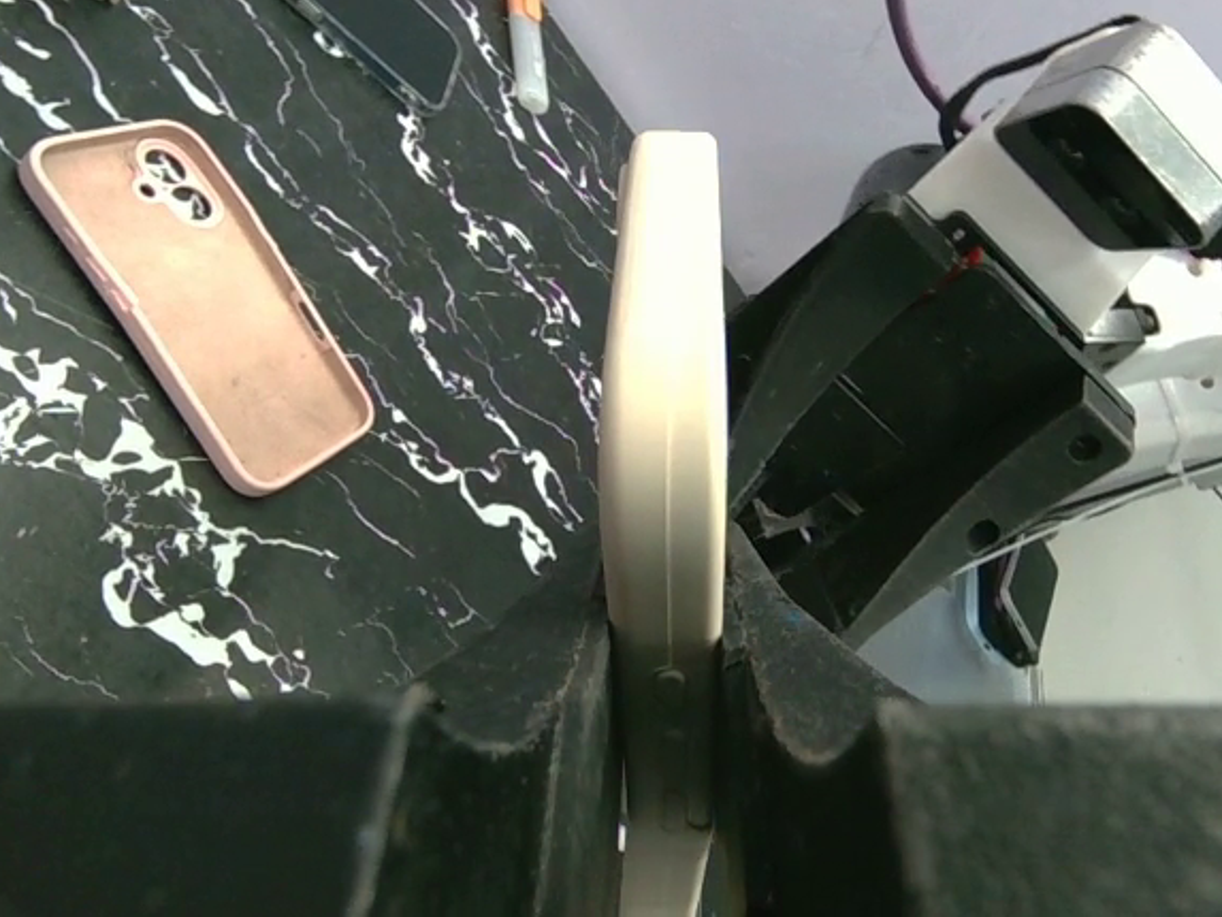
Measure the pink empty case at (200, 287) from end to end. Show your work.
Physical span ≈ 15.3 cm
Endpoints: (92, 131), (321, 462)
Apparent span = √((321 - 92)² + (462 - 131)²) = 402 px
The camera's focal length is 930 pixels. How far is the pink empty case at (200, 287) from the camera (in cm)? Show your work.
Distance = focal length · physical span / apparent span = 930 · 15.3 / 402 = 35.4 cm
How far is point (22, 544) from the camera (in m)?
0.287
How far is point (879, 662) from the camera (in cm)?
72.6
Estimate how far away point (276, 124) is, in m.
0.434
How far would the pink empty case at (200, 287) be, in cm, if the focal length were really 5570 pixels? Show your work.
Distance = focal length · physical span / apparent span = 5570 · 15.3 / 402 = 212.0 cm
